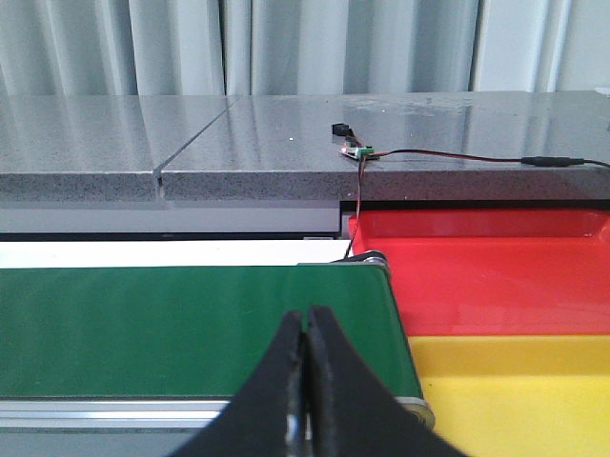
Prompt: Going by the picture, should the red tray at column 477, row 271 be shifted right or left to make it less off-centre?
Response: Left

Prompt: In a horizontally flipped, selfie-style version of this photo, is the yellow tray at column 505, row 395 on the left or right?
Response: Left

